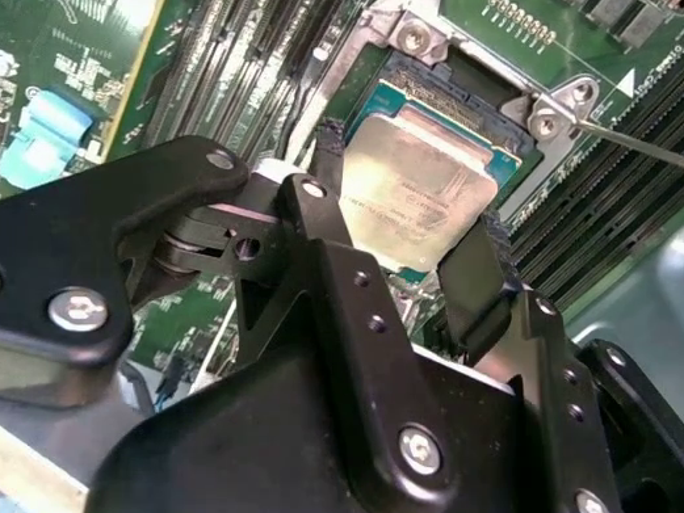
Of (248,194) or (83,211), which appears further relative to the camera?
(248,194)

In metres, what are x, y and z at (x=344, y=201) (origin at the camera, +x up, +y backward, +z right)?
(0.015, -0.142, 0.001)

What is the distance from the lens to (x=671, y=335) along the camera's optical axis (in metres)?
0.161

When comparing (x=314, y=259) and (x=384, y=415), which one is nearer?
(x=384, y=415)

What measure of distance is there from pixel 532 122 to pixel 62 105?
13.9 cm

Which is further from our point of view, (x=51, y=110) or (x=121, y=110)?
(x=51, y=110)

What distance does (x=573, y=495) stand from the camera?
6.8cm

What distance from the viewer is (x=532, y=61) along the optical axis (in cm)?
14.2

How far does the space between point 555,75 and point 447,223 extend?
53mm

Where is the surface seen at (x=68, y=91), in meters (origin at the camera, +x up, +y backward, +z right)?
(0.050, -0.156, -0.082)

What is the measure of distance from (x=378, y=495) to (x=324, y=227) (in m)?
0.053

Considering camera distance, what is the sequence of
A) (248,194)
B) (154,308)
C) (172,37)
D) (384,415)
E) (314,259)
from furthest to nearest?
(154,308) → (172,37) → (248,194) → (314,259) → (384,415)

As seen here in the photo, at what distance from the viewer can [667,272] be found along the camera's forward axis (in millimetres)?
173

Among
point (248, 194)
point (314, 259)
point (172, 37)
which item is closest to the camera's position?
point (314, 259)

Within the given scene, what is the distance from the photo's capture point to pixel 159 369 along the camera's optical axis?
9.06 inches

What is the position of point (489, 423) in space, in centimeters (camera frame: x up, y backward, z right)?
(-2.6, -8.2, 2.3)

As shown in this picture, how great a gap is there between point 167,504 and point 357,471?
0.021m

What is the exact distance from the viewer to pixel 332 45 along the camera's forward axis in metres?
0.142

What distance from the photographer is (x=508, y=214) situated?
6.73 inches

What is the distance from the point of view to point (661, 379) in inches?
6.22

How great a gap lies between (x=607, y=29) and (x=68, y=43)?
0.491ft

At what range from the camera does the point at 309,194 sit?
0.353 ft

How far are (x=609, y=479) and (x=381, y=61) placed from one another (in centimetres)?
11.5
